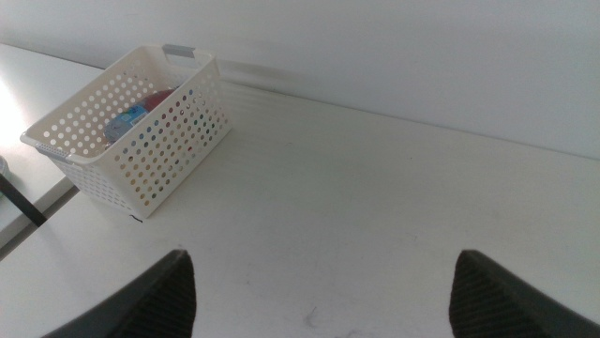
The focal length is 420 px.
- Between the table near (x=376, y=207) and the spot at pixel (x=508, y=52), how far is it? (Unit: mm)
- They're about 257 millimeters apart.
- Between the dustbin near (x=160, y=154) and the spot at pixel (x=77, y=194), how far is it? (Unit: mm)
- They're about 198 millimeters apart.
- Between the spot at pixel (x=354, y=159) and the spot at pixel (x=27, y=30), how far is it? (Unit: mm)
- They're about 1108 millimeters apart.
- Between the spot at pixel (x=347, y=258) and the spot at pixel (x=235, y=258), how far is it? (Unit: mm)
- They're about 147 millimeters apart.
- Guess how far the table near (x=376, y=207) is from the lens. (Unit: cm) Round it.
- Looks like 58 centimeters.
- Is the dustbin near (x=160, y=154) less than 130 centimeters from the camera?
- yes
